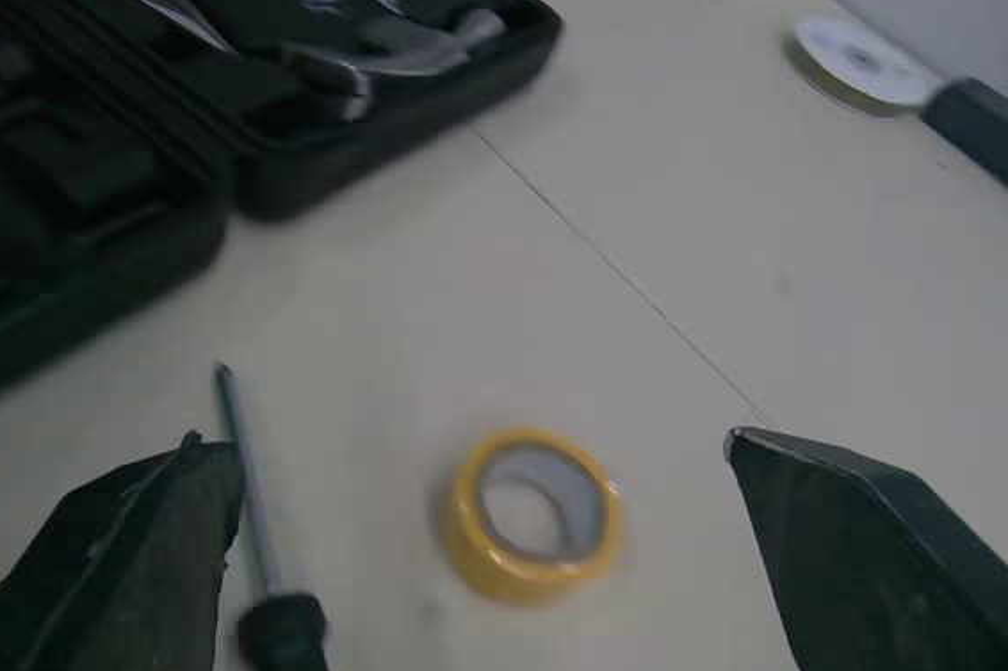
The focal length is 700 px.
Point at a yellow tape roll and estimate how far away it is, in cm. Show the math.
Pixel: (535, 458)
Edge pixels: (523, 603), (550, 434)
Size in pixels = sqrt((550 - 523)^2 + (603 - 434)^2) = 171 px
Physical size ≈ 4.7 cm
Distance = focal length * physical size / size in pixels = 700 * 4.7 / 171 = 19.2 cm
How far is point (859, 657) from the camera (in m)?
0.07
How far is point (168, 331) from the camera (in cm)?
20.5
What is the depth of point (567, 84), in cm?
34.7
